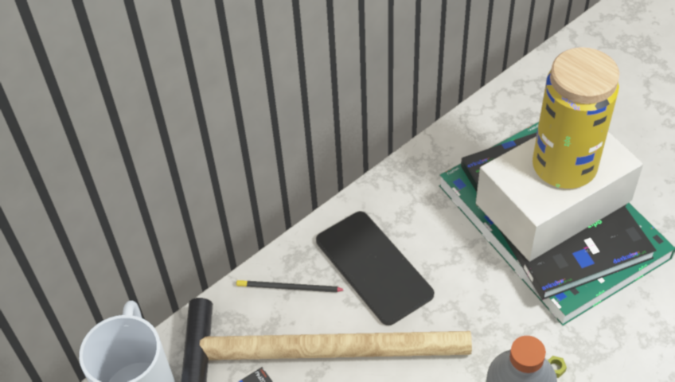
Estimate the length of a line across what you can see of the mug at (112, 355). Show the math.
Real span ≈ 7.9 cm
Endpoints: (81, 366), (158, 339)
Apparent span = sqrt((158 - 81)^2 + (366 - 339)^2) = 82 px
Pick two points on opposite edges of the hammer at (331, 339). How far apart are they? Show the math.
Real span ≈ 30.0 cm
Endpoints: (185, 339), (471, 339)
Apparent span = 471 - 185 = 286 px
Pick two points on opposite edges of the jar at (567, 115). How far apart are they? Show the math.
Real span ≈ 6.8 cm
Endpoints: (541, 109), (609, 126)
Apparent span = sqrt((609 - 541)^2 + (126 - 109)^2) = 70 px
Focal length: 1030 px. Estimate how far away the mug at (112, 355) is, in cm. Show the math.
Distance = focal length * real span / apparent span = 1030 * 7.9 / 82 = 99.2 cm
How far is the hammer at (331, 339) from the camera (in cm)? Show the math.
Distance = focal length * real span / apparent span = 1030 * 30.0 / 286 = 108.0 cm
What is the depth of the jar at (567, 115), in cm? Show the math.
Distance = focal length * real span / apparent span = 1030 * 6.8 / 70 = 100.1 cm
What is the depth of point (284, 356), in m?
1.08
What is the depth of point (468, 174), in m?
1.20
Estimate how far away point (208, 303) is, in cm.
111.5
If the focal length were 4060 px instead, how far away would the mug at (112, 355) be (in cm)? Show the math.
Distance = focal length * real span / apparent span = 4060 * 7.9 / 82 = 391.1 cm
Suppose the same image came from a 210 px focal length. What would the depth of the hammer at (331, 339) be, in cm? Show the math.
Distance = focal length * real span / apparent span = 210 * 30.0 / 286 = 22.0 cm
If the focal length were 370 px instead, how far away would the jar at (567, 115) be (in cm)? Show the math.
Distance = focal length * real span / apparent span = 370 * 6.8 / 70 = 35.9 cm
